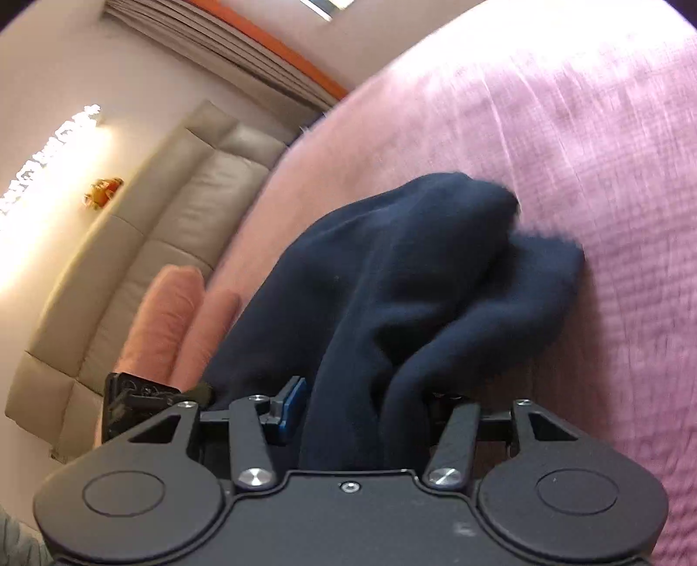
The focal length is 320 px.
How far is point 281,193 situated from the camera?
104.6cm

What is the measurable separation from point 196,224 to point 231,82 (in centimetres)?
120.4

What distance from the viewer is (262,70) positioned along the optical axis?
5.142ft

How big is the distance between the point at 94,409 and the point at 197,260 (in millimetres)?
762

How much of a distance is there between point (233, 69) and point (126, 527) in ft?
7.526

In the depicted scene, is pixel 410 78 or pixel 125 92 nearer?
pixel 410 78

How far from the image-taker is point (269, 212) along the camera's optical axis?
103.8cm

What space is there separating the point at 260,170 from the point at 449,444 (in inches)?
67.32

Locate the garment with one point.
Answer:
[413,270]

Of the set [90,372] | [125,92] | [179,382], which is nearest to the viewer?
[179,382]

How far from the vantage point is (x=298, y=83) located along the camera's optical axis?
65.68 inches

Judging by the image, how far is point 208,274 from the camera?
1266mm

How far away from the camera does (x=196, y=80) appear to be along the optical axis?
153.9 centimetres

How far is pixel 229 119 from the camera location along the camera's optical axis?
1.490 meters

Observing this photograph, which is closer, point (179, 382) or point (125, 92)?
point (179, 382)

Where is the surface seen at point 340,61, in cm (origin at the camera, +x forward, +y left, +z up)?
(157.2, 8.4, 151.3)

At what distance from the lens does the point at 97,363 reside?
0.978m

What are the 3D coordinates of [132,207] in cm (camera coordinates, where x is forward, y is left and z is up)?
(110.9, 94.8, 43.2)
